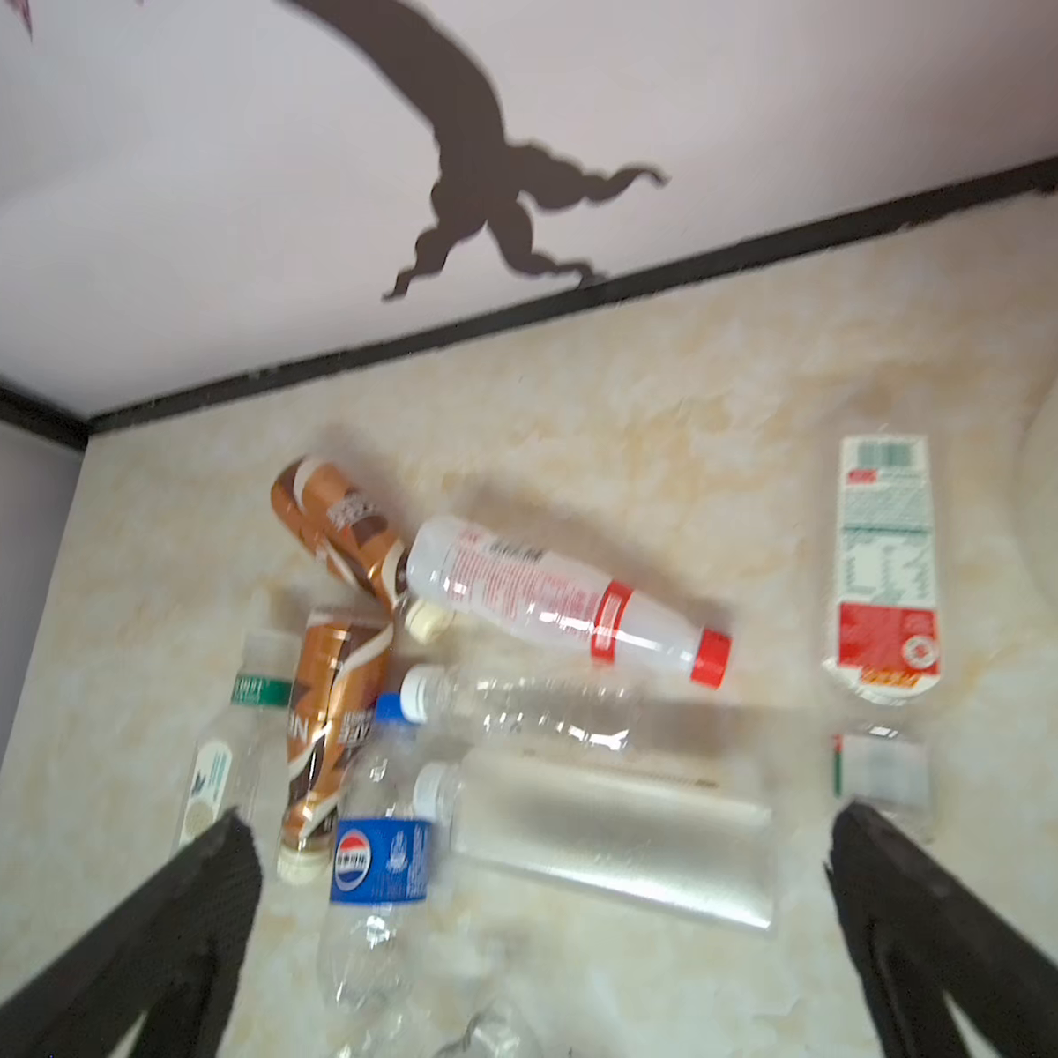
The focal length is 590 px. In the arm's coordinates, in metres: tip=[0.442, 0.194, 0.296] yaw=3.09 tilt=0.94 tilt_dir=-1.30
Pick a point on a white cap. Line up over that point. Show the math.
White cap: at (428, 619)
Spot straight below the gripper: (722, 794)
Error right in the picture ≈ -0.183 m
Error up in the picture ≈ 0.101 m
Picture right, in the arm's axes = (cos(yaw), sin(yaw)) = (cos(3.09), sin(3.09)) = (-0.999, 0.052)
Picture up, in the arm's axes = (-sin(yaw), cos(yaw)) = (-0.052, -0.999)
Move = error right × picture right + error up × picture up = -0.183 × (-0.999, 0.052) + 0.101 × (-0.052, -0.999) = (0.178, -0.110) m
Goal = tip + move = (0.442, 0.194) + (0.178, -0.110) = (0.620, 0.084) m
Length of the move = √(0.178² + (-0.110)²) = 0.209 m
Lined up to begin with (within 0.02 m)? 0.209 ≥ 0.02, so no
